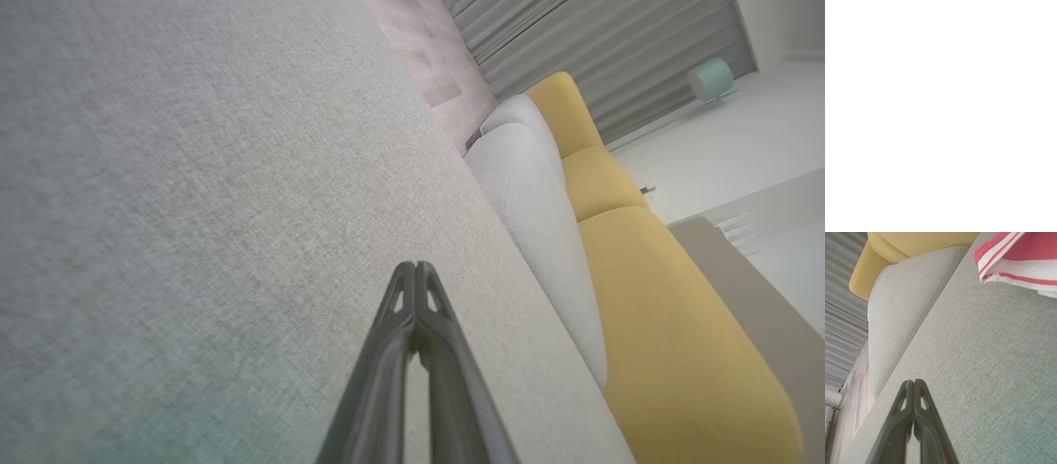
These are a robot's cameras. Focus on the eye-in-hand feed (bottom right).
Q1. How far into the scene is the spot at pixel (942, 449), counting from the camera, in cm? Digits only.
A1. 6.1

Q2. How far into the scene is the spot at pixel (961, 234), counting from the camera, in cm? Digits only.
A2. 57.6

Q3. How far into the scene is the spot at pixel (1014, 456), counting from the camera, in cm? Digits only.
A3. 13.0

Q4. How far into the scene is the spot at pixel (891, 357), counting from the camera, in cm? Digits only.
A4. 59.1

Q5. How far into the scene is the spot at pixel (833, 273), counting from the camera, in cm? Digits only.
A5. 302.3

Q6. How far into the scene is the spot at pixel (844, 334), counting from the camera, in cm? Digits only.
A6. 338.3

